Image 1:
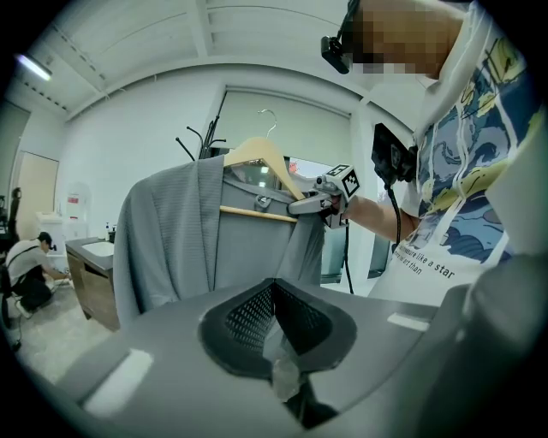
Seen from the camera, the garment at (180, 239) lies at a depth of 7.7 in.
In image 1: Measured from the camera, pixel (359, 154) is 46.2 in away.
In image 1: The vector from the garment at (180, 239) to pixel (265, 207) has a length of 6.9 in.
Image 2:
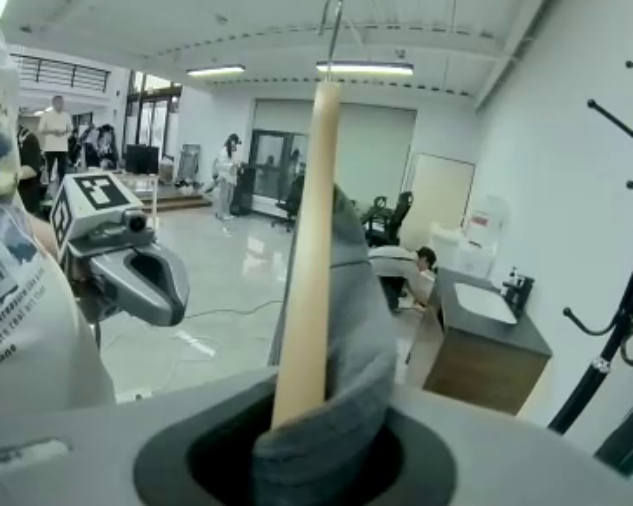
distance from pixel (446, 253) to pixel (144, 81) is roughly 272.2 in
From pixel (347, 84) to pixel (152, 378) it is 199.8 in.
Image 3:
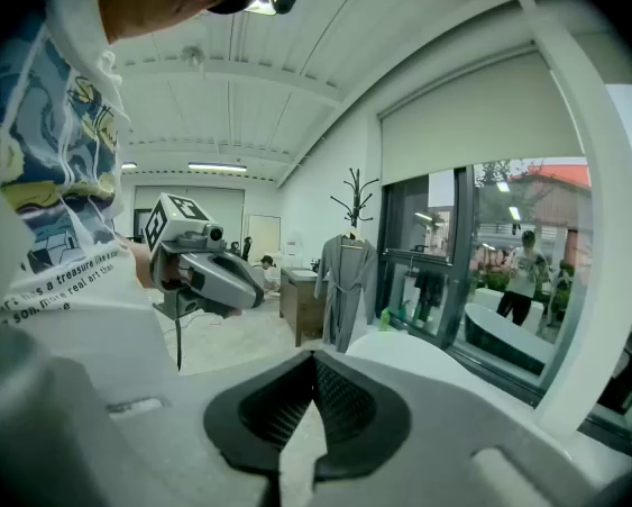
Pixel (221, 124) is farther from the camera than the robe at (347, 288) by 38.4 in.
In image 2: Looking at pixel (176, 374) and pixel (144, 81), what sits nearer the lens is pixel (176, 374).
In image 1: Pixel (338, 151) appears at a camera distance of 49.4 in.
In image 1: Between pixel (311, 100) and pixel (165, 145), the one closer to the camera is pixel (165, 145).
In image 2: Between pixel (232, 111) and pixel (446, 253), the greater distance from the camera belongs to pixel (232, 111).
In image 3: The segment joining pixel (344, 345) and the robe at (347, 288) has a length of 17.9 in.
